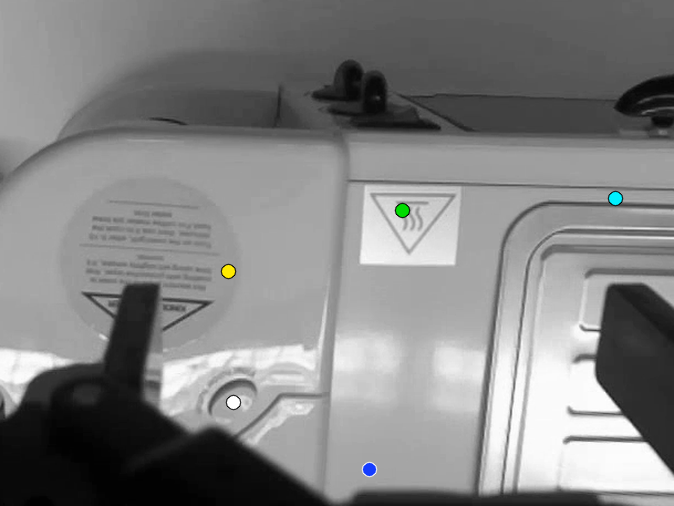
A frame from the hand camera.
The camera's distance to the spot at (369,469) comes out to 33cm.
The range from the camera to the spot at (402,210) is 30cm.
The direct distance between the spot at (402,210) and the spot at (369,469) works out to 10cm.
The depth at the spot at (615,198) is 31cm.
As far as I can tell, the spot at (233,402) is 30cm from the camera.
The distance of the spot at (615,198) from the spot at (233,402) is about 16cm.
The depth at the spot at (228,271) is 29cm.
